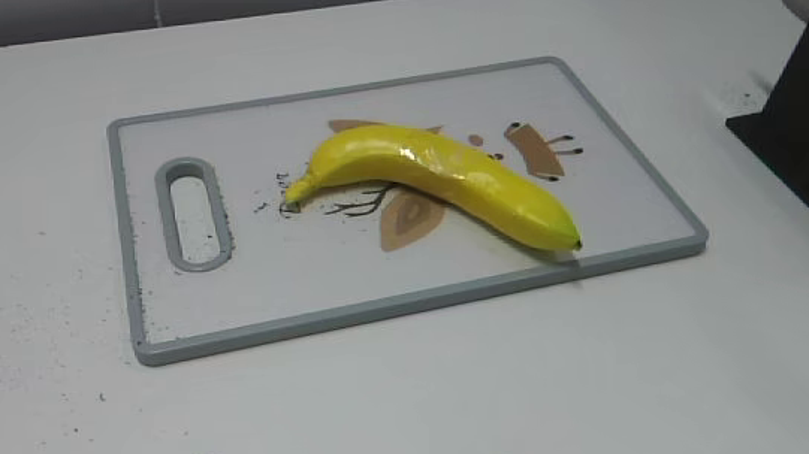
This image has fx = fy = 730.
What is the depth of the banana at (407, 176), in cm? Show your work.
Actual size: about 15.6 cm
Edges: (312, 159), (562, 204)
Size in the image = sqrt((562 - 312)^2 + (204 - 159)^2) = 254 px
Depth = focal length * actual size / size in the image = 730 * 15.6 / 254 = 44.8 cm
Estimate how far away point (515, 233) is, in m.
0.433
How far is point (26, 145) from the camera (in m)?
0.520
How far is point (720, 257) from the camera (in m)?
0.445
